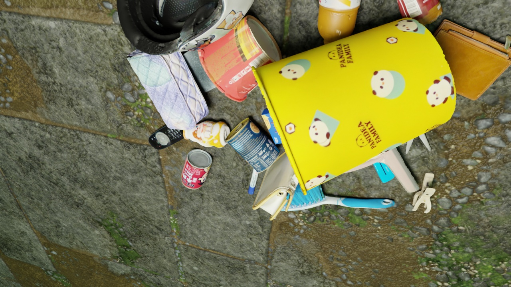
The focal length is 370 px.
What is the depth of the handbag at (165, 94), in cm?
81.1
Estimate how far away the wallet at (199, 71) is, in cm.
77.4
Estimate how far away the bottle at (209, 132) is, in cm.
87.6
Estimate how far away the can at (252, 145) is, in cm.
84.4
